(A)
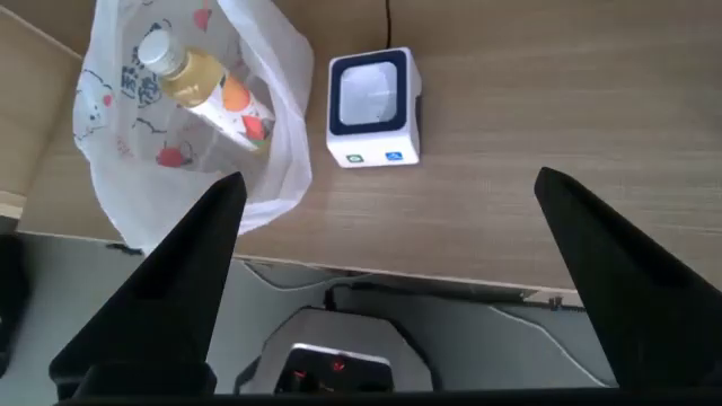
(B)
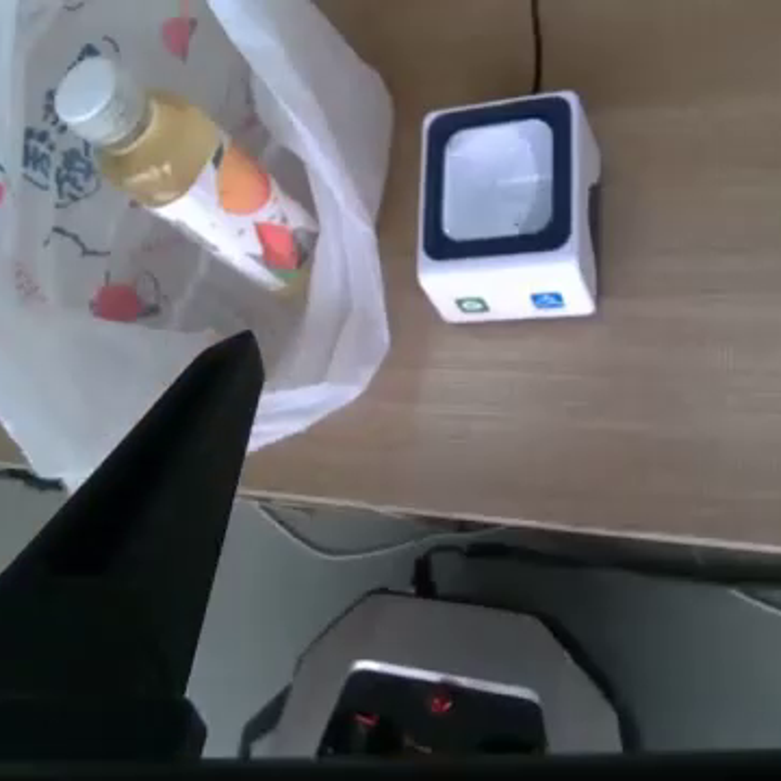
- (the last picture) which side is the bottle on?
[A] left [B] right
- A
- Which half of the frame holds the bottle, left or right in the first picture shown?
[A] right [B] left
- B
